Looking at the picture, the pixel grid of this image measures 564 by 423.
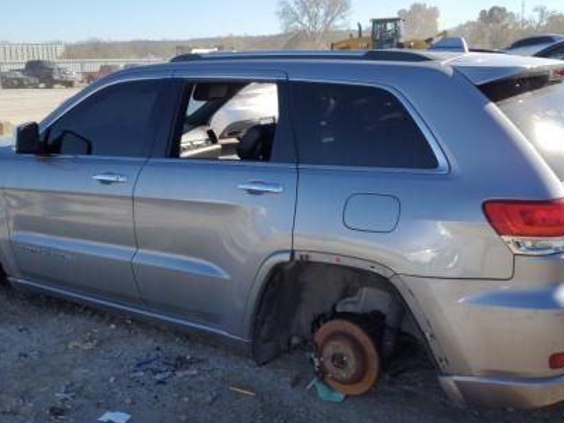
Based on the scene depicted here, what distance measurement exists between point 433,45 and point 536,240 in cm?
175

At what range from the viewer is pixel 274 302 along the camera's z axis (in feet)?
12.6

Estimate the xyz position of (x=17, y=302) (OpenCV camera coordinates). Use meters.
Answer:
(-1.97, 0.68, 5.24)

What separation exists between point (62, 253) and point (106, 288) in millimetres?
402

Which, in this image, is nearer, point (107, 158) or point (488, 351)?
point (488, 351)

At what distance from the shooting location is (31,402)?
3.78m

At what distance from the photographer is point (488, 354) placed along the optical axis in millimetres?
3088

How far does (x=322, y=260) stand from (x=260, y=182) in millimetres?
531

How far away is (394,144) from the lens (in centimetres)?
333

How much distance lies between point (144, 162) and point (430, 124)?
1739 mm

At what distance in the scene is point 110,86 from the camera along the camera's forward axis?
4443 mm

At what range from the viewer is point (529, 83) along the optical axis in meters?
3.52

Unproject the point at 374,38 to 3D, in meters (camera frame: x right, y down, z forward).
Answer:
(4.20, -7.88, 32.86)

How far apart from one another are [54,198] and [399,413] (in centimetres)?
250

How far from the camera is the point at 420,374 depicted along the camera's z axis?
407cm

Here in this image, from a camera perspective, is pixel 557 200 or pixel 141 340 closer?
pixel 557 200

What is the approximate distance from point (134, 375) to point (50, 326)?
1026mm

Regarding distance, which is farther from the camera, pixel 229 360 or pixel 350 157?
pixel 229 360

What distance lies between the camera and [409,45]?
2903cm

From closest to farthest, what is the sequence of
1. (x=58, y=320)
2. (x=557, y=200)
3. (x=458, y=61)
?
(x=557, y=200) < (x=458, y=61) < (x=58, y=320)

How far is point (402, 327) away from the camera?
3623 mm

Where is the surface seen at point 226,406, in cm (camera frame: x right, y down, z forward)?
(-29, 103, 373)

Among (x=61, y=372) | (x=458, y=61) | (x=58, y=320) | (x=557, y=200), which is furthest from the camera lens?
(x=58, y=320)
